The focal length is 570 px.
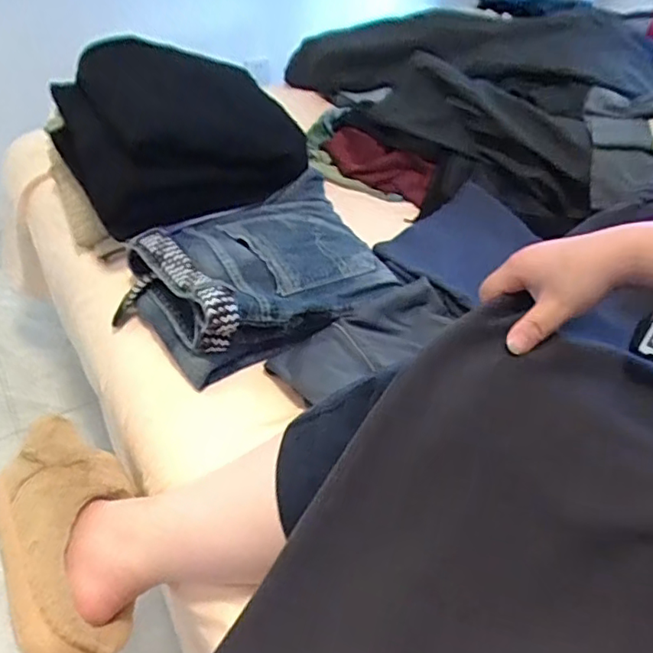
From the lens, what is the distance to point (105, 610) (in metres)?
0.523

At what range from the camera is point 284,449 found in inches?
19.70

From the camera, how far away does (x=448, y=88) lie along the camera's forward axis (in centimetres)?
100.5

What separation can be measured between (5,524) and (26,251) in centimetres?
70.9

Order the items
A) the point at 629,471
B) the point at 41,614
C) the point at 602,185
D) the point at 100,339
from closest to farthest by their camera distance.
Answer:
the point at 629,471
the point at 41,614
the point at 100,339
the point at 602,185

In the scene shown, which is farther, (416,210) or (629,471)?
(416,210)

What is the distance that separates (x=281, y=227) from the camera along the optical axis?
802 mm

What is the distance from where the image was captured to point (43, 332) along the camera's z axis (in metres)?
1.403

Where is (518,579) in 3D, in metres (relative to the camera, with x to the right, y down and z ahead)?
(0.121, 0.159, 0.358)

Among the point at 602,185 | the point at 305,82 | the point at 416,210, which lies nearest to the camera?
the point at 602,185

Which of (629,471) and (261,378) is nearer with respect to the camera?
(629,471)

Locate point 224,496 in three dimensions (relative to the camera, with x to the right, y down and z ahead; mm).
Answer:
(-92, 153, 513)

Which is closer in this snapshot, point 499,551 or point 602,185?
point 499,551

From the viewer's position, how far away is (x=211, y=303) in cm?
62.3

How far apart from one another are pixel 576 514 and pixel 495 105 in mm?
802

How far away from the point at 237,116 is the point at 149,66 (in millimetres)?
167

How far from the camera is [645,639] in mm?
328

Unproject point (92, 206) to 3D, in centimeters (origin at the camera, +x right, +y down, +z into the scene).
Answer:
(-34.6, -17.8, 84.1)

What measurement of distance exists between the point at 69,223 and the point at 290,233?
369mm

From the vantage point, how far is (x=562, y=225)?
0.903 meters

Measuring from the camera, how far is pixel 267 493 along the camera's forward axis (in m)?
0.483

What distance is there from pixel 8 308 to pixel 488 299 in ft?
4.463

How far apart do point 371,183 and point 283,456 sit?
0.613 metres
